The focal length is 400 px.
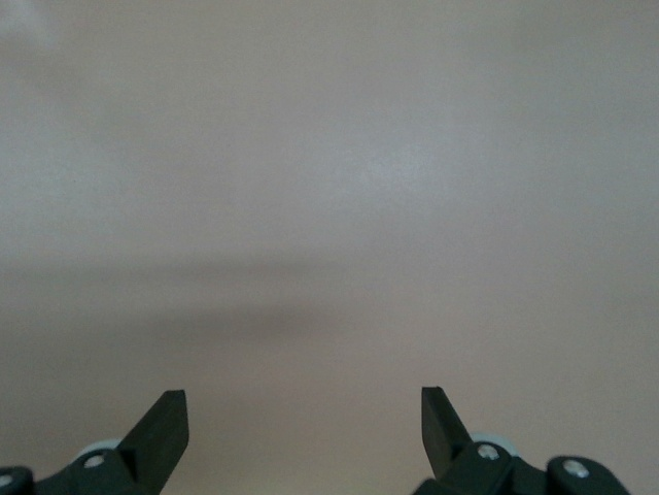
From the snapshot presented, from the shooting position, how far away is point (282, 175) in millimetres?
617

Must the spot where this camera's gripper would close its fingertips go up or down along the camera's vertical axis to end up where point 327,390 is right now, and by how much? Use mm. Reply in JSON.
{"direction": "down", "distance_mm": 172}

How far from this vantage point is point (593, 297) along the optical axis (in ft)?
2.104

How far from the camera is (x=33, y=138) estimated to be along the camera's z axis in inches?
23.91

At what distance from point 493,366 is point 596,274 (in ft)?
0.728

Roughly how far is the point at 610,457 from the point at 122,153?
94.2cm

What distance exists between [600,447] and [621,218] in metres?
0.386

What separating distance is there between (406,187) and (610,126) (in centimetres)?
33.1

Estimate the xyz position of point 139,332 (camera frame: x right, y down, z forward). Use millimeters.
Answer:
(-311, 135, 640)

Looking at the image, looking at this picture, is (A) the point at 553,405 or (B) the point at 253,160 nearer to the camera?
(B) the point at 253,160

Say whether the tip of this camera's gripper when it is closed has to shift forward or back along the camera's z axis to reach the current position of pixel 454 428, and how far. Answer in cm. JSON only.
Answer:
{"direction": "back", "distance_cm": 4.6}

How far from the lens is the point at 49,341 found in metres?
0.641

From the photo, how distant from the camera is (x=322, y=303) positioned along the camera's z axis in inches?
25.12

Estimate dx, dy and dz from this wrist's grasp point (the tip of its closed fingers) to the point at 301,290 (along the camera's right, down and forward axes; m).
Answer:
(-0.038, 0.006, 0.472)

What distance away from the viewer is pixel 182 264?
24.79 inches

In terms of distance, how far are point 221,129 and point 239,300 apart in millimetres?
267

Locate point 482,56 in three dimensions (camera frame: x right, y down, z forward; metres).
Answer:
(0.229, -0.293, 0.601)

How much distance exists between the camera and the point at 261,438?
66.2 cm

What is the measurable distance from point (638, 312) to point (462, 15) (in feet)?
1.803

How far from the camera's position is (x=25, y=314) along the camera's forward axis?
635mm

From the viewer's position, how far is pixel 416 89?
23.81 inches

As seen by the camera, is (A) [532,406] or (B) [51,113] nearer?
(B) [51,113]

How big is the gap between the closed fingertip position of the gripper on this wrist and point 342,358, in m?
0.499

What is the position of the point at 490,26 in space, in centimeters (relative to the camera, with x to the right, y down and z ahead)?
(24.0, -33.6, 59.7)
